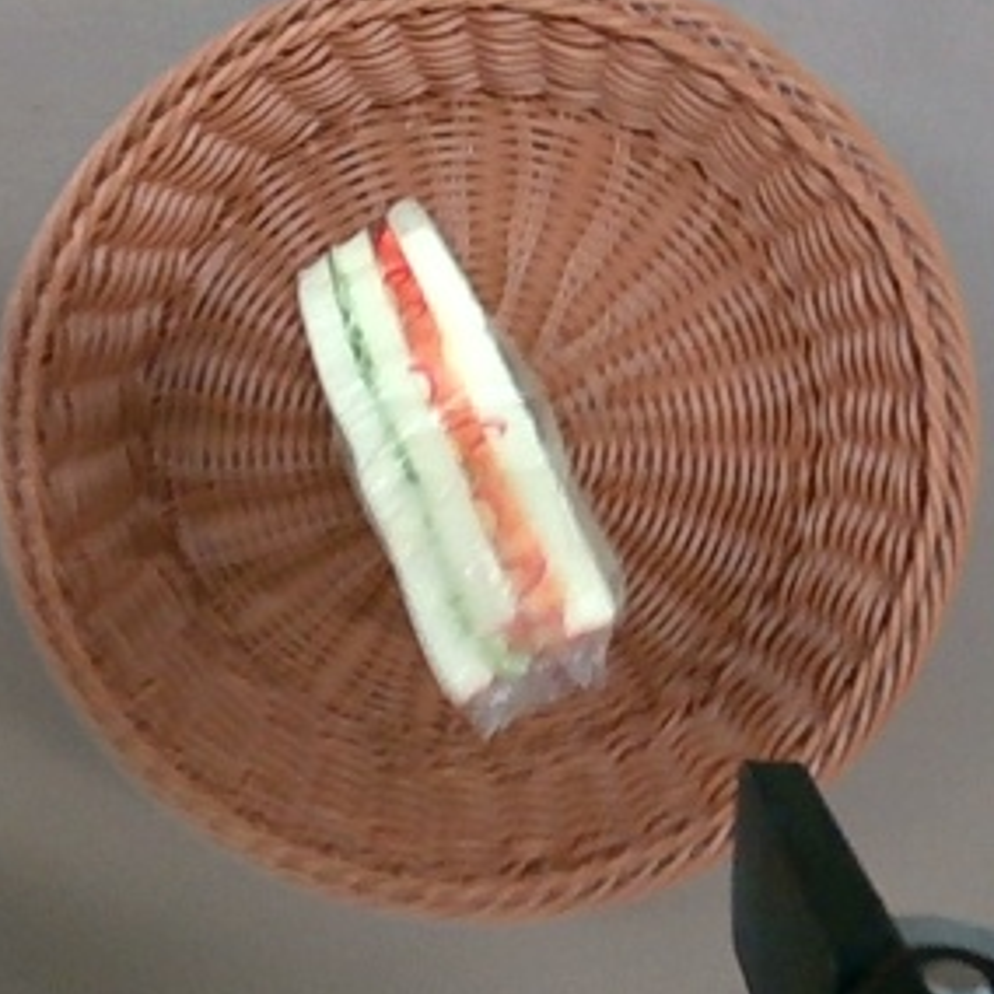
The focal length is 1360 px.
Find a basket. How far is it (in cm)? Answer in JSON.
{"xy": [712, 267], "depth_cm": 43.6}
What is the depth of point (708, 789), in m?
0.425
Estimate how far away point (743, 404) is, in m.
0.441
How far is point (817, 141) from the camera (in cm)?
38.4
